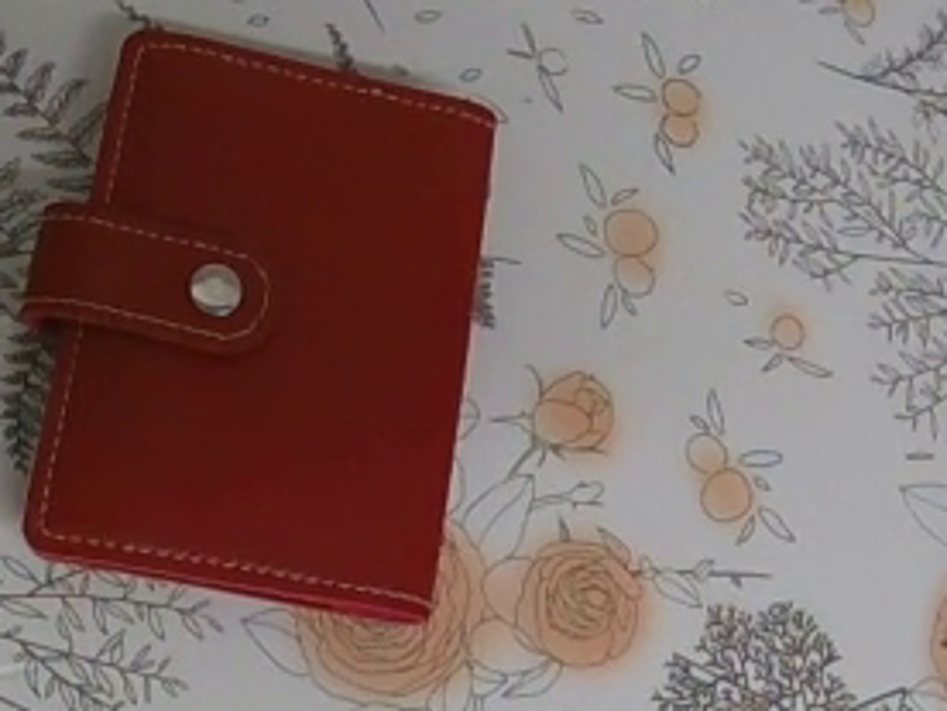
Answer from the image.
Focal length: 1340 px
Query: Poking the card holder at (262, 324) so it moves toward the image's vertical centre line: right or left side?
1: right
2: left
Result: 2
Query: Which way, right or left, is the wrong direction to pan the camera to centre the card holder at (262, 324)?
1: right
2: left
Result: 1
